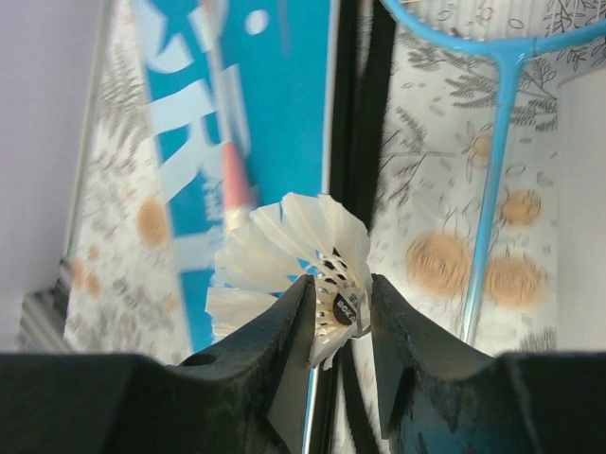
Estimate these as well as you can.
Sliding the white feather shuttlecock at <302, 236> straight sideways in the image until it meets the light-blue racket at <508, 30>, which direction would it travel: right or left?
A: left
B: right
=> B
As the wrist camera sees it, which direction, right or left, takes the gripper away from contact with the light-blue racket at <508, 30>?
A: right
B: left
=> B
If the image is covered over from the top downward, is the light-blue racket at <508, 30> hidden before the white feather shuttlecock at <302, 236>?
A: yes
B: no
=> A
